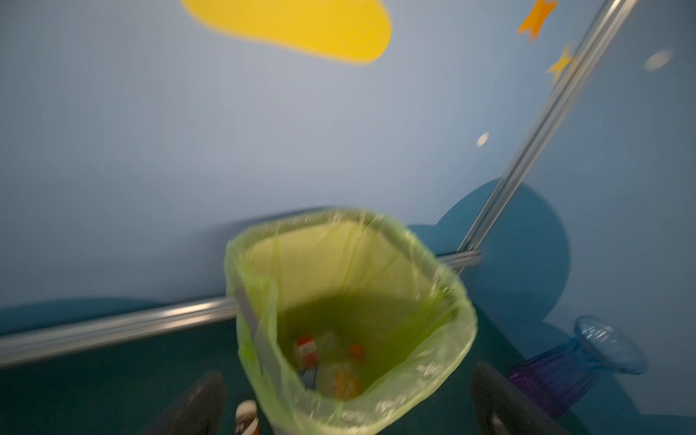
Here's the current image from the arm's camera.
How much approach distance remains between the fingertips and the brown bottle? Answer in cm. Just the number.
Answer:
17.5
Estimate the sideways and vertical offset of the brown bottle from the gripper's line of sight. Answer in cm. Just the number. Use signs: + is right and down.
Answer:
(-16.0, 35.0)
